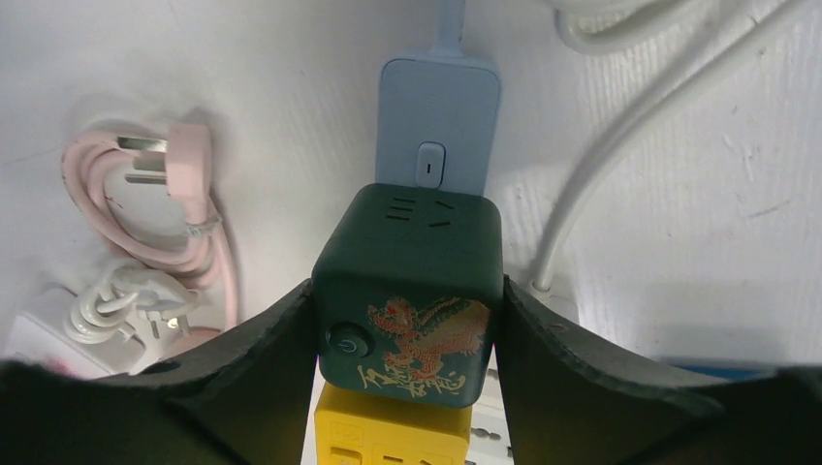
Is the dark green cube adapter narrower than 10 centimeters or not?
Answer: Yes.
In image coordinates, must the dark green cube adapter move up or down to reach the yellow cube at (378, 430)?
Answer: Down.
